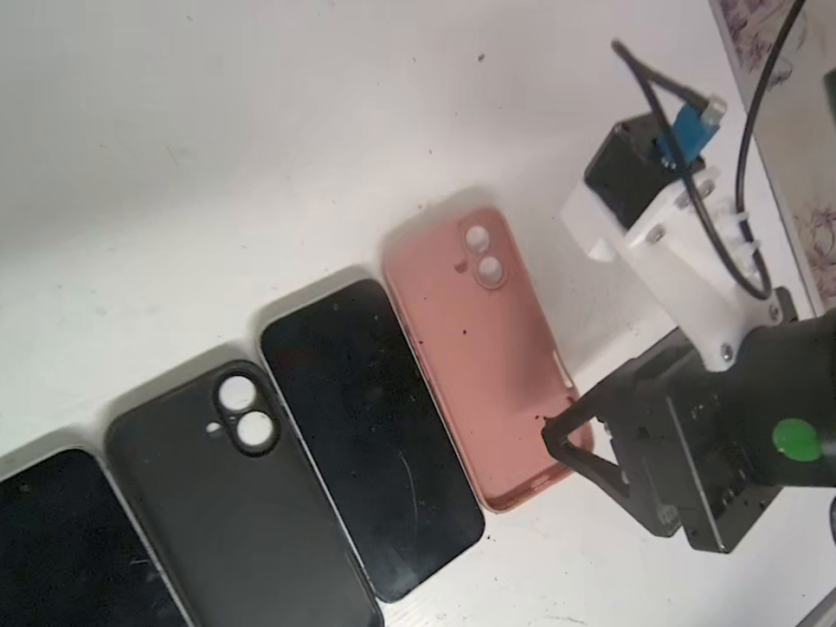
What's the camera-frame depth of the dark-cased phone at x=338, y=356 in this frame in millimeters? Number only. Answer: 296
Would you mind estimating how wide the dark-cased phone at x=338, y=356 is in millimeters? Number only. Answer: 69
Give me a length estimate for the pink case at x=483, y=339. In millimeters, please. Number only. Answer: 155
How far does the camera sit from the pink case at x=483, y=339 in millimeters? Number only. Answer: 333
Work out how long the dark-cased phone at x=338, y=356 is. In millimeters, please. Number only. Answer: 146
